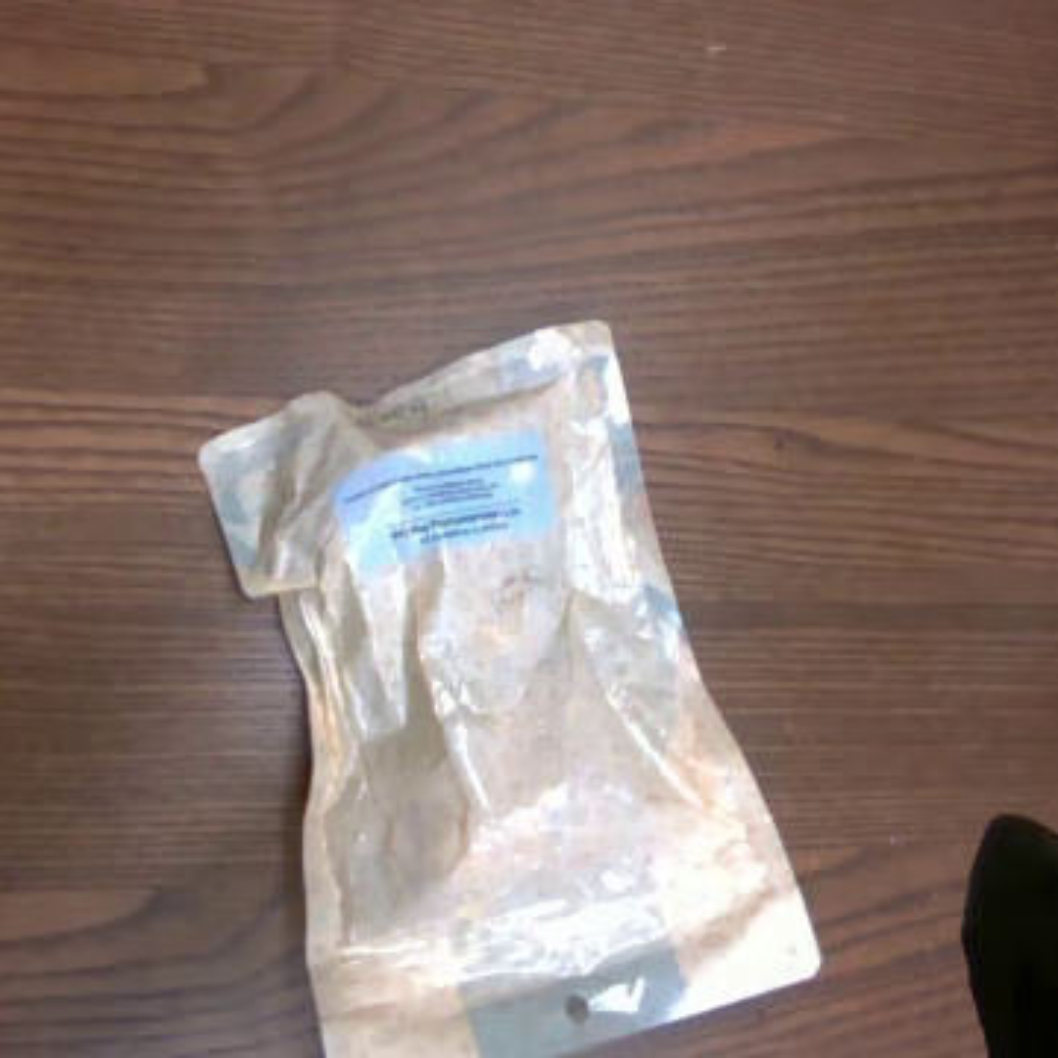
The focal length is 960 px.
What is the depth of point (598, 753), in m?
0.306
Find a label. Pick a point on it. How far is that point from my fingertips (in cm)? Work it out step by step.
Where the fingertips would meet: at (438, 869), depth ≈ 9.5 cm
Label: at (448, 495), depth ≈ 30.6 cm
Ahead = object depth - fingertip depth = 30.6 - 9.5 = 21.1 cm
Right of the fingertips ≈ 0.1 cm
Down from the fingertips ≈ -4.5 cm
Straight-line distance = sqrt(ahead^2 + right^2 + down^2) = sqrt(21.1^2 + 0.1^2 + (-4.5)^2) = 21.6 cm
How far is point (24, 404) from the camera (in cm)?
31.6
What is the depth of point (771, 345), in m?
0.371
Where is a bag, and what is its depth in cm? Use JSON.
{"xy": [556, 900], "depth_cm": 29.7}
